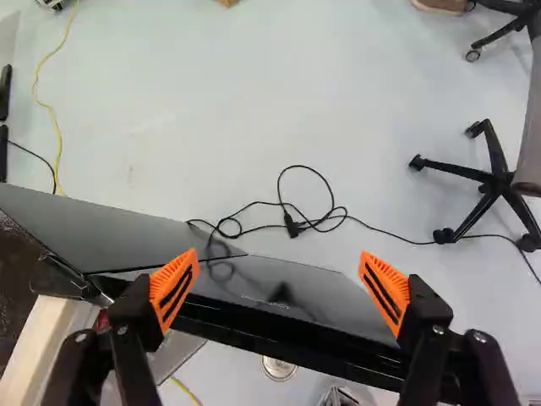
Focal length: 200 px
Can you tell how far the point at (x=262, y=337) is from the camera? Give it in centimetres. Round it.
Approx. 22 centimetres.
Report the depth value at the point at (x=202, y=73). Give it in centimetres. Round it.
Approx. 130 centimetres.
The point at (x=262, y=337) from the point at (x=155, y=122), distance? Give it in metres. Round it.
Approx. 1.50 metres.
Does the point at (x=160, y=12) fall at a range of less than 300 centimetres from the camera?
Yes.
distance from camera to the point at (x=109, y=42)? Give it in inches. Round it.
Approx. 58 inches.
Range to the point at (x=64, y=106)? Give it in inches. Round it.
Approx. 57 inches.
